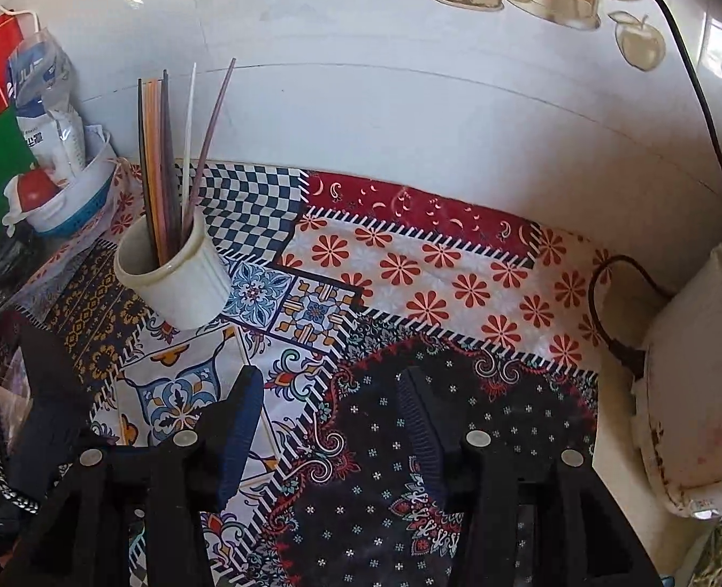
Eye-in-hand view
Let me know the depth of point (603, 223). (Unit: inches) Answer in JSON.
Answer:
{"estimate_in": 10.4}
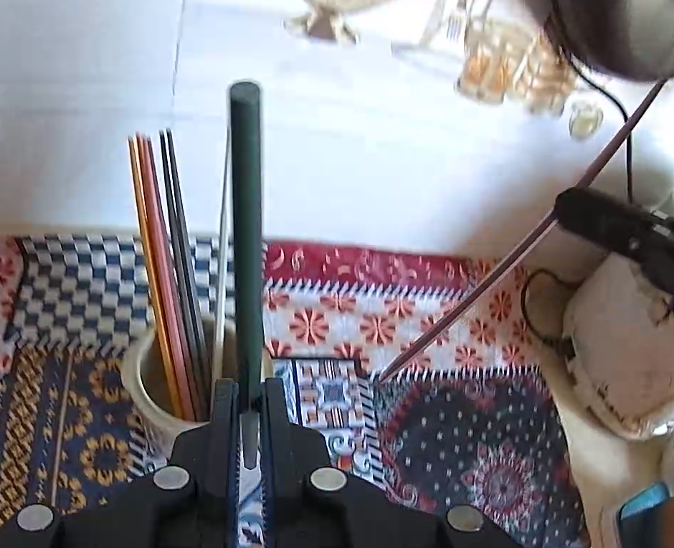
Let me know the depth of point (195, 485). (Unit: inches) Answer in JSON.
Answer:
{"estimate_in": 3.0}
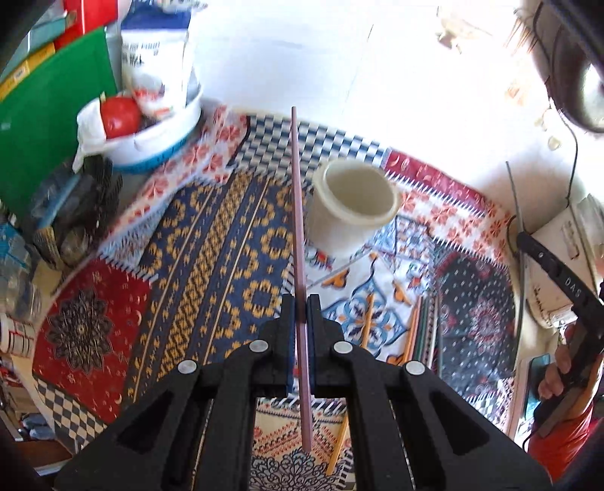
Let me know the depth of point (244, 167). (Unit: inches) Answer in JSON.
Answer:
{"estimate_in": 13.1}
